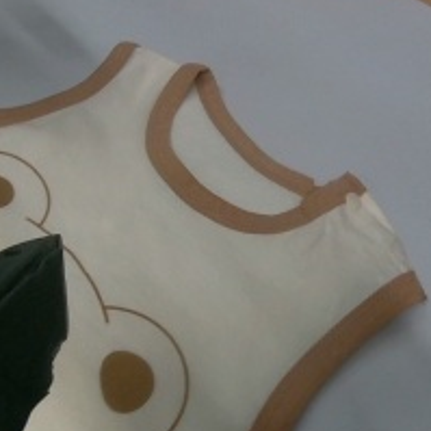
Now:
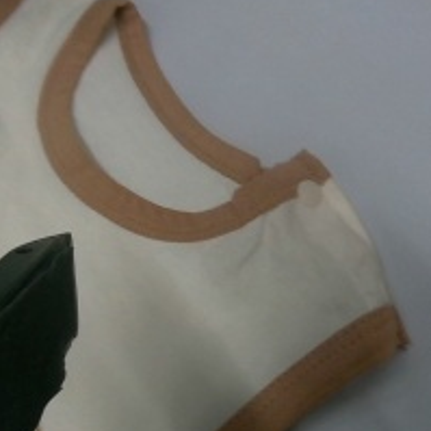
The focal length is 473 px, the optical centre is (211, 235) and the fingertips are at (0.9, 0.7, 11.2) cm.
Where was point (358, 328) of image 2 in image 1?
[390, 287]
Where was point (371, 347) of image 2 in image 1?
[399, 299]
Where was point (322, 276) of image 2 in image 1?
[368, 253]
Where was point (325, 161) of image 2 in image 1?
[362, 179]
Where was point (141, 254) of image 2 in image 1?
[237, 243]
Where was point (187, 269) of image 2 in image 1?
[271, 252]
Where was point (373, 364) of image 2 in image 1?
[403, 310]
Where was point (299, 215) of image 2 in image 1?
[349, 215]
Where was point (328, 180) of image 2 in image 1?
[364, 193]
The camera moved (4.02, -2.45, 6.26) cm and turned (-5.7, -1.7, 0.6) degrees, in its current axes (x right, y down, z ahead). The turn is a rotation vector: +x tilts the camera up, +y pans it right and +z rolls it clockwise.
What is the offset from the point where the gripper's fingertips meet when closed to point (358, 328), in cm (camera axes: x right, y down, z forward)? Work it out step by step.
Same point in image 1: (390, 287)
Lens distortion: small
Corrected for the turn = (390, 287) rotated by (5.7, 1.7, -0.6) degrees = (405, 238)
Shift in y = 238 - 328 = -90 px
Pixels from centre = 238 - 235 = 3 px
Depth = (focal length * move down - pixels from centre * move ahead) / shift = (473 * (-2.45) - 3 * 6.26) / (-90) = (-1158.85 - 18.78) / (-90) = -1177.63 / (-90) = 13.1 cm
Right of the camera = (x - centre x) * depth / focal length = (358 - 211) * 13.1 / 473 = 4.1 cm
Down from the camera = (y - centre y) * depth / focal length = (328 - 235) * 13.1 / 473 = 2.6 cm
From the fingertips = (right, down, depth) - fingertips = (4.1, 2.6, 13.1) - (0.9, 0.7, 11.2) = (3.2, 1.9, 1.9) cm
Between the fingers? no
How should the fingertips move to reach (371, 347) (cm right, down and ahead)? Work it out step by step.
Same point in image 1: (399, 299)
Lens distortion: small
Corrected for the turn = (399, 299) rotated by (5.7, 1.7, -0.6) degrees = (414, 250)
Shift in y = 250 - 347 = -97 px
Pixels from centre = 250 - 235 = 15 px
Depth = (focal length * move down - pixels from centre * move ahead) / shift = (473 * (-2.45) - 15 * 6.26) / (-97) = (-1158.85 - 93.9) / (-97) = -1252.75 / (-97) = 12.9 cm
Right of the camera = (x - centre x) * depth / focal length = (371 - 211) * 12.9 / 473 = 4.4 cm
Down from the camera = (y - centre y) * depth / focal length = (347 - 235) * 12.9 / 473 = 3.1 cm
From the fingertips = (right, down, depth) - fingertips = (4.4, 3.1, 12.9) - (0.9, 0.7, 11.2) = (3.5, 2.4, 1.7) cm
Between the fingers? no
